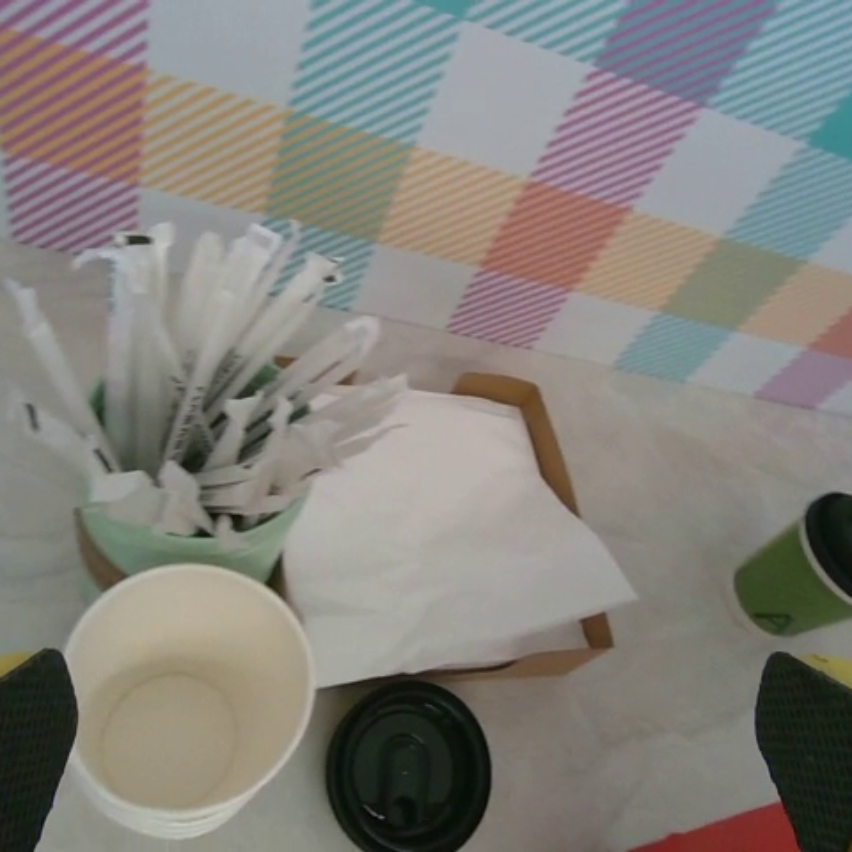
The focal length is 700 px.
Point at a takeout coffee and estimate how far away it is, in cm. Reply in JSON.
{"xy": [829, 568], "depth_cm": 46.9}
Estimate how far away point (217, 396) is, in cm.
32.8
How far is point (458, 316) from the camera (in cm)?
61.3
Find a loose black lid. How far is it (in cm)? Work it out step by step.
Position in the image: (407, 767)
Edge pixels: (325, 765), (490, 765)
Size in the image = 490 - 325 = 165 px
Physical size: about 9.1 cm
Depth = focal length * physical size / size in the image = 700 * 9.1 / 165 = 38.6 cm
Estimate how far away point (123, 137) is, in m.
0.459
